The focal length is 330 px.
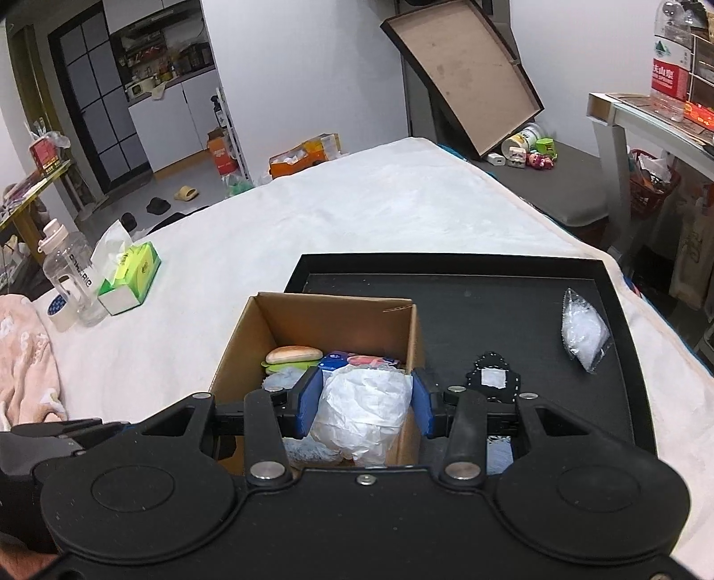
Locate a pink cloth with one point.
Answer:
(25, 360)

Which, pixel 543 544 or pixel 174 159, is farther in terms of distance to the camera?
pixel 174 159

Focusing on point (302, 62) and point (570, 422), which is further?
point (302, 62)

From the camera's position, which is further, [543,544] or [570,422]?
[570,422]

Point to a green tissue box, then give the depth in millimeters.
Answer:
[130,279], 481 millimeters

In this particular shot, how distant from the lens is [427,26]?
0.62 meters

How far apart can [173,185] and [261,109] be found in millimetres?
1182

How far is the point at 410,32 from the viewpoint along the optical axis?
60.8 cm

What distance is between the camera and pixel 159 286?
0.53m

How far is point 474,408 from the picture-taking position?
82mm

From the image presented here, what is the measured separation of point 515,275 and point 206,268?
0.50 metres

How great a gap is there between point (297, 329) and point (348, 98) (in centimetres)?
152.4

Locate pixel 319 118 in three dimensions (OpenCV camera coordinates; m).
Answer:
(-0.231, -0.866, 1.474)

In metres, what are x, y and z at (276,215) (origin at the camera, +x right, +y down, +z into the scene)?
(-0.174, -0.151, 0.620)

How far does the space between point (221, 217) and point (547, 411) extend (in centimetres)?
71.1

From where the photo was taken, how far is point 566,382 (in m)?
0.30

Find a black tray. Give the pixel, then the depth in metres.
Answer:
[512,308], 0.374 metres

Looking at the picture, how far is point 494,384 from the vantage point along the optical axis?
0.965 ft

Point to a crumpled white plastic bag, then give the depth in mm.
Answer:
[363, 413], 116 mm

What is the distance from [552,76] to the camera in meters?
0.73

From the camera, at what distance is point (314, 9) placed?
3.586 feet

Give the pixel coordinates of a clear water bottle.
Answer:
(71, 273)
